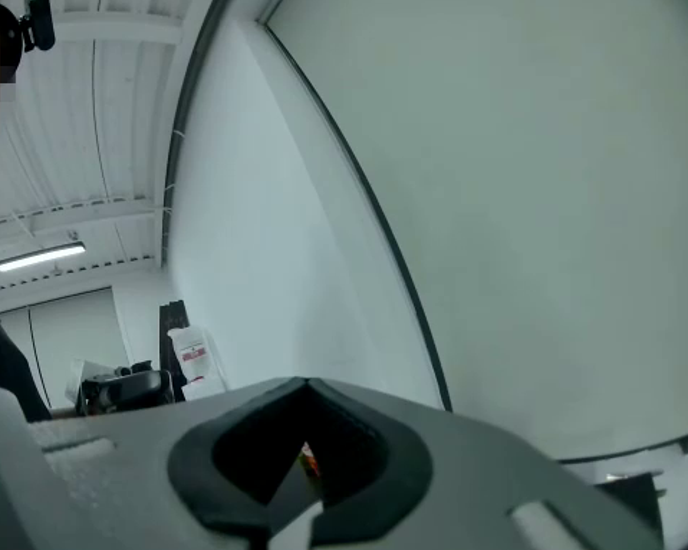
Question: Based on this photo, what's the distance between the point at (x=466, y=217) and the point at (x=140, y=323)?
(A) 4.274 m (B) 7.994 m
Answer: A

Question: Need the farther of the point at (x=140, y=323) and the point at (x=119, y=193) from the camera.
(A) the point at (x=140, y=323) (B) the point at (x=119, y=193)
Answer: A

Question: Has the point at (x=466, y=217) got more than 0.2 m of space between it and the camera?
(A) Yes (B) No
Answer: A

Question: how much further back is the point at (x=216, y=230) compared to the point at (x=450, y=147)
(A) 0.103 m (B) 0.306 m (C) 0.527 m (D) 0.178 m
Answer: C

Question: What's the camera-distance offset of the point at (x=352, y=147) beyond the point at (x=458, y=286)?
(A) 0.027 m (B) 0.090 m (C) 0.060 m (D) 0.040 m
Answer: B

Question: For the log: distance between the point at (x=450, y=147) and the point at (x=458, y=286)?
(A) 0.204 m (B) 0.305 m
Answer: B

